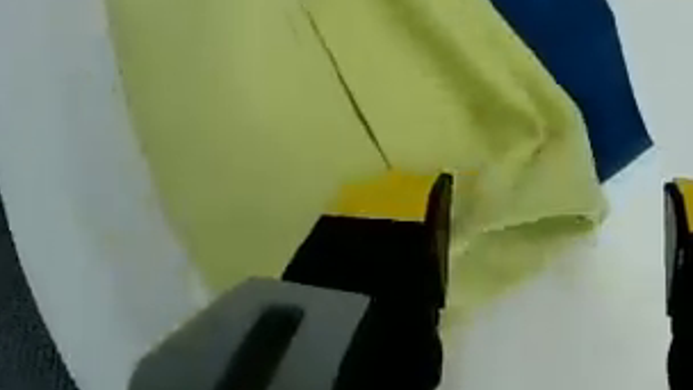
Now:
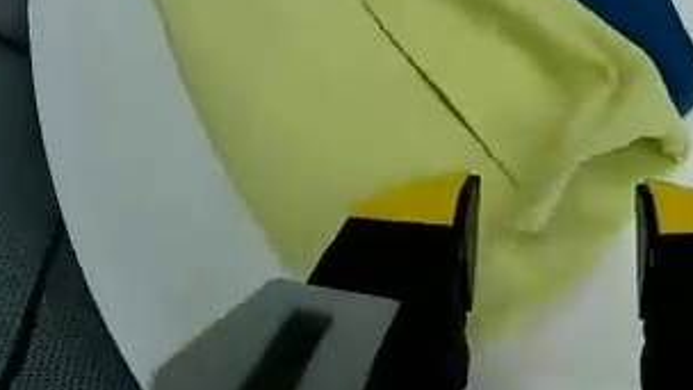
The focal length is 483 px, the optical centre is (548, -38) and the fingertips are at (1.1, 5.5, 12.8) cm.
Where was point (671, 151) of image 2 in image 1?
[586, 215]
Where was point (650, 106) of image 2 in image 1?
[573, 168]
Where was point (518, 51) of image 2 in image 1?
[448, 84]
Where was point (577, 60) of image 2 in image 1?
[507, 107]
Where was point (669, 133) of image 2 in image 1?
[584, 202]
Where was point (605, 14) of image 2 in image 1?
[545, 58]
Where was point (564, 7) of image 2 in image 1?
[504, 44]
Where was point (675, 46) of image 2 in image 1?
[614, 104]
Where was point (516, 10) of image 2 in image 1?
[453, 37]
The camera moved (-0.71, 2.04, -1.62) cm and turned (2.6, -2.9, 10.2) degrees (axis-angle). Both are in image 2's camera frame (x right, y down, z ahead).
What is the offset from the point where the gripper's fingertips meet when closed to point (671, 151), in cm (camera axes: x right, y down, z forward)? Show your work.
Match in image 1: (586, 215)
Lens distortion: too large to triangulate
Depth by eye ≈ 14.9 cm
Right of the camera ≈ 4.1 cm
Down from the camera ≈ 6.3 cm
From the fingertips = (right, down, depth) − fingertips = (4.1, 6.3, 14.9) − (1.1, 5.5, 12.8) = (3.0, 0.8, 2.1) cm
Between the fingers? no
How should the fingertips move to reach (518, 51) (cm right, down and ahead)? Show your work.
Match in image 1: (448, 84)
Lens distortion: small
With the camera's turn undone = (448, 84) rotated by (-2.6, 2.9, -10.2) degrees = (497, 120)
Disparity in y = 120 − 51 = 69 px
Pixels from centre = 120 − (-38) = 158 px
Depth = (focal length × move down − pixels from centre × move ahead) ÷ disparity = (483 × 2.04 − 158 × (-1.62)) ÷ 69 = (985.32 − (-255.96)) ÷ 69 = 1241.28 ÷ 69 = 18.0 cm
Right of the camera = (x − centre x) × depth ÷ focal length = (518 − 548) × 18.0 ÷ 483 = -1.1 cm
Down from the camera = (y − centre y) × depth ÷ focal length = (51 − (-38)) × 18.0 ÷ 483 = 3.3 cm
From the fingertips = (right, down, depth) − fingertips = (-1.1, 3.3, 18.0) − (1.1, 5.5, 12.8) = (-2.2, -2.2, 5.2) cm
Between the fingers? no
